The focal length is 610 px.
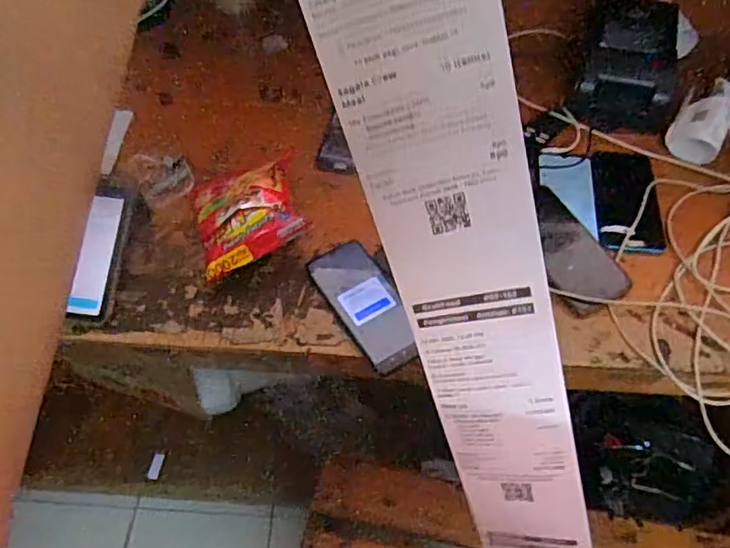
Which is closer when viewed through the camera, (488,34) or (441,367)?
(488,34)

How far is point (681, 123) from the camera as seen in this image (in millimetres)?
840

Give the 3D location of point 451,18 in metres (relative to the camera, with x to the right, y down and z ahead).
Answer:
(0.036, -0.106, 0.254)

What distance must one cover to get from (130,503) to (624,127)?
117.9cm

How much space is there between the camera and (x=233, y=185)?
758 mm

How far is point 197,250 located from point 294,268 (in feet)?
0.403

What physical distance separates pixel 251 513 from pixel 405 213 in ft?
3.741

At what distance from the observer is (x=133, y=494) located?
127.4cm

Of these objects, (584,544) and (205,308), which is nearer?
(584,544)

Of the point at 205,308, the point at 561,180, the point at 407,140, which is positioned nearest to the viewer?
the point at 407,140

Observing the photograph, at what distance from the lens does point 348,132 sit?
285 millimetres

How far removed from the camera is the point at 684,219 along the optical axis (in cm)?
78.1

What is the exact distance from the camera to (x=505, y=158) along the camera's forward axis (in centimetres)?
28.8

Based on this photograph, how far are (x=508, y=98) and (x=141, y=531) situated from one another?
129.0 cm

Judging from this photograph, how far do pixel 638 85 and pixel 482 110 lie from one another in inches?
26.98

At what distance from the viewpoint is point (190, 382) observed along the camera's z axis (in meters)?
1.213

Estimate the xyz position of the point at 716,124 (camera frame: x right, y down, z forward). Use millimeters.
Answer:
(468, -200, 832)

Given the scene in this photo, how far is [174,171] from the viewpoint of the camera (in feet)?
2.626

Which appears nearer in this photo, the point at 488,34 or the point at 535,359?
the point at 488,34

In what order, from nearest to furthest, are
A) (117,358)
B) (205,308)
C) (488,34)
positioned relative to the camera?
(488,34) → (205,308) → (117,358)

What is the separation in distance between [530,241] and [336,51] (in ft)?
0.444

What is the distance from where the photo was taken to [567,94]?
877 millimetres

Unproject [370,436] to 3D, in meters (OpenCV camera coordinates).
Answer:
(0.008, 0.247, 0.927)
